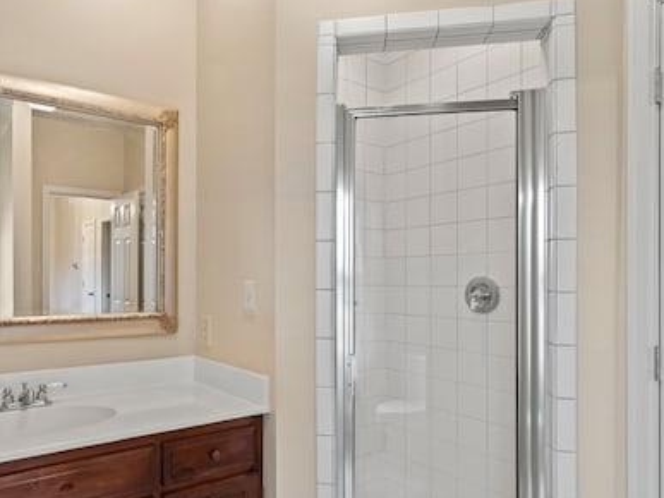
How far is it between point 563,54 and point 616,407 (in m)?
1.07

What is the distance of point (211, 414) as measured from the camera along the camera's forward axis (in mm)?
1593

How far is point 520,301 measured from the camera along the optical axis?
1842mm

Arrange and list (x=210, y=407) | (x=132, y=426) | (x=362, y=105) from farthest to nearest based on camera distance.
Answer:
(x=362, y=105), (x=210, y=407), (x=132, y=426)

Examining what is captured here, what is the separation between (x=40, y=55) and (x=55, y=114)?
211 mm

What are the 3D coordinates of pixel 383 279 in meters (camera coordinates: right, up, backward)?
(0.20, -0.13, -2.11)

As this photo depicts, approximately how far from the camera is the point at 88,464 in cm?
130

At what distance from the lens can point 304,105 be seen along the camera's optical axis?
1755 mm

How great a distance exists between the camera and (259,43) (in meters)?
1.87

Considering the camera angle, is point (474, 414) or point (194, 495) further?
point (474, 414)

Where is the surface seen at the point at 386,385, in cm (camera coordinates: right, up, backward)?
(22, -57, -213)

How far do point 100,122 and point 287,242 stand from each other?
921 millimetres

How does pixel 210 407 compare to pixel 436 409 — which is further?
pixel 436 409

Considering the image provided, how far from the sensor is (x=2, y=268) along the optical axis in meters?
1.66

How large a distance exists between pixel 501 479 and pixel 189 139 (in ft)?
6.07

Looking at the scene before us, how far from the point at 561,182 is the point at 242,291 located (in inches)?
43.2

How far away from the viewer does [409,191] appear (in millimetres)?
2179

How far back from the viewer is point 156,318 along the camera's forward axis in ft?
6.68

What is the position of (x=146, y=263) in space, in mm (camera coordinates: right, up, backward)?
(-775, -61, -2038)

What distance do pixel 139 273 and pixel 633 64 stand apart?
5.92 ft

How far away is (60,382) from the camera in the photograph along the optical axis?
1735 millimetres

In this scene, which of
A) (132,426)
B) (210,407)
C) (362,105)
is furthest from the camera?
(362,105)

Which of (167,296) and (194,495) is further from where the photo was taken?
(167,296)
